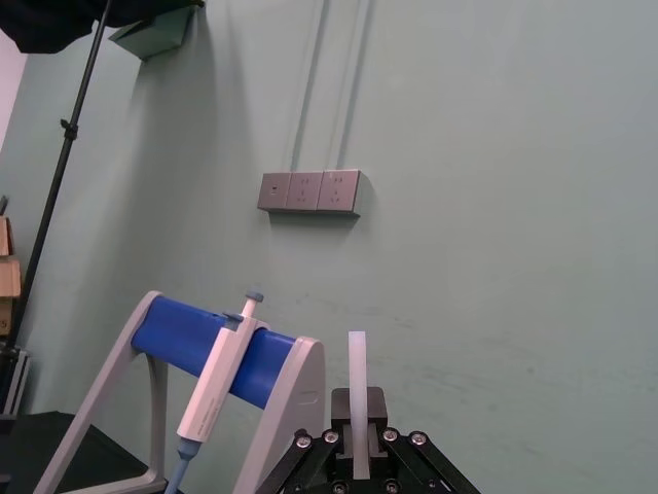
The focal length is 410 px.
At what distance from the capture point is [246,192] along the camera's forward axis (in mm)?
1034

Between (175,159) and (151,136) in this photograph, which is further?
(151,136)

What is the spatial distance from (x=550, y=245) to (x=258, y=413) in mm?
663

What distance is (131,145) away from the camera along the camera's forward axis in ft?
4.640

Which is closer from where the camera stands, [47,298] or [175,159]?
[175,159]

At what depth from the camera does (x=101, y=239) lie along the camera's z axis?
4.576ft

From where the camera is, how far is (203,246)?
3.555 feet

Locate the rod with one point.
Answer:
[358, 386]

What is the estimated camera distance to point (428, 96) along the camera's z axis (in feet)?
2.631

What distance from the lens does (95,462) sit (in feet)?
1.956

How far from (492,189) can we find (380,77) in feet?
1.204

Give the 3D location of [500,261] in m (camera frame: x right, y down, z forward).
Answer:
(0.275, 0.014, 0.665)

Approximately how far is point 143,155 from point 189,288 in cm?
56.6

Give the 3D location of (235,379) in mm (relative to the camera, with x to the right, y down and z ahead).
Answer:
(-94, 122, 392)

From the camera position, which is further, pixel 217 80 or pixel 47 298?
pixel 47 298

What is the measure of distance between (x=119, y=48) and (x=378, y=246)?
1.512m

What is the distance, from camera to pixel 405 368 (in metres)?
0.712

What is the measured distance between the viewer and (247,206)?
1.021m
